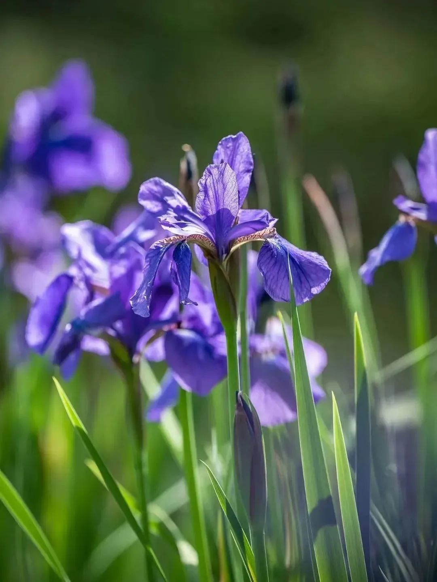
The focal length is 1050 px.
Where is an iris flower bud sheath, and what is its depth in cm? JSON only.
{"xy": [250, 461], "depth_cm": 39.4}
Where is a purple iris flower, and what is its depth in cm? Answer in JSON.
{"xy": [223, 230], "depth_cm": 41.0}
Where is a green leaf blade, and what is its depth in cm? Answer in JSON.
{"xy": [363, 438], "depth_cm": 42.2}
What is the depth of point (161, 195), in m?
0.420
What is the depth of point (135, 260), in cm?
46.5
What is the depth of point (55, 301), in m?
0.470
